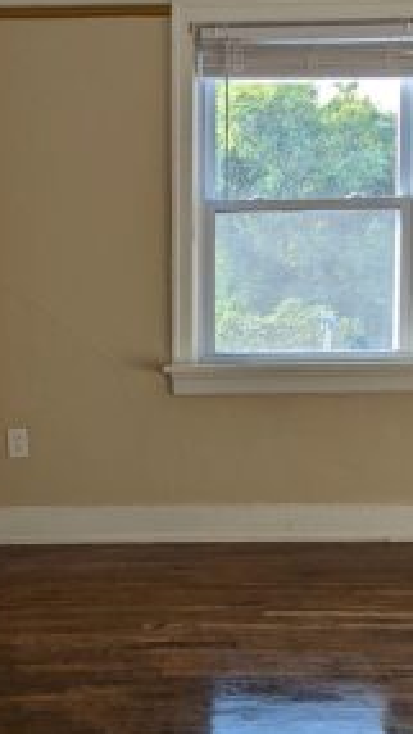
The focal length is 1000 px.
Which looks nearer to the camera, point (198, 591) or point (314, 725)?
point (314, 725)

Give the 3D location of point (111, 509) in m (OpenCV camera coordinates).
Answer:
(-0.39, 0.59, 4.15)

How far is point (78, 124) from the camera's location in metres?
3.97

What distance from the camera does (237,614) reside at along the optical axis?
3357mm

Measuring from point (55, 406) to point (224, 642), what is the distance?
1.37 meters

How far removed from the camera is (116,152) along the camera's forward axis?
398 centimetres

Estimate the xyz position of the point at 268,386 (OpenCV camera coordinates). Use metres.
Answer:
(0.25, 0.08, 4.06)

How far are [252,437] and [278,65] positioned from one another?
1486 mm

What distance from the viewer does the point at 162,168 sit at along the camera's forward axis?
3970 mm

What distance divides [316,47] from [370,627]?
2192 mm

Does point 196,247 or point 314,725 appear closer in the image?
point 314,725

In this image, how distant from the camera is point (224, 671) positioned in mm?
2937

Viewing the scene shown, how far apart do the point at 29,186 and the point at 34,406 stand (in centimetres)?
88

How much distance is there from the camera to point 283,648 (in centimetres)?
309

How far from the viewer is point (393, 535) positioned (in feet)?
13.5

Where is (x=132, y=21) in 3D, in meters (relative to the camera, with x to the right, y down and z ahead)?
(-0.29, -1.34, 3.90)

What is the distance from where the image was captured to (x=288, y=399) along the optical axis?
4.09 m

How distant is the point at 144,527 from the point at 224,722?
5.12 feet

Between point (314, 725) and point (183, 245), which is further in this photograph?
point (183, 245)

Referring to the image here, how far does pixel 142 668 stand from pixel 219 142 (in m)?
2.07

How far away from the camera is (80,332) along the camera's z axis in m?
4.07
